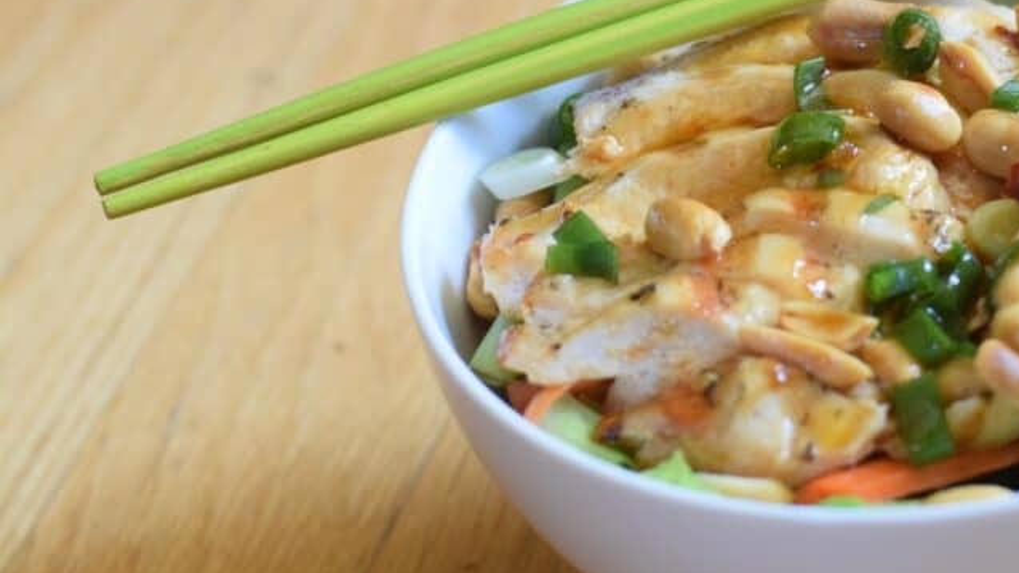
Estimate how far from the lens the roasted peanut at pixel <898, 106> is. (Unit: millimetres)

Approximately 389 mm.

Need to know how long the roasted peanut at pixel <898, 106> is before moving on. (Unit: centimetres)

About 2.1 cm.

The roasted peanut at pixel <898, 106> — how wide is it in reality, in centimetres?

Approximately 0.8 cm.

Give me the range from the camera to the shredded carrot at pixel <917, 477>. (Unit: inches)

The depth is 14.1 in.

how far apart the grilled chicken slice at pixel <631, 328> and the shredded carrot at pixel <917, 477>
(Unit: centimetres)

Approximately 4.5 cm.

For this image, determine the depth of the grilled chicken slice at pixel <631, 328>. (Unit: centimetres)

I'd estimate 37.0 cm.

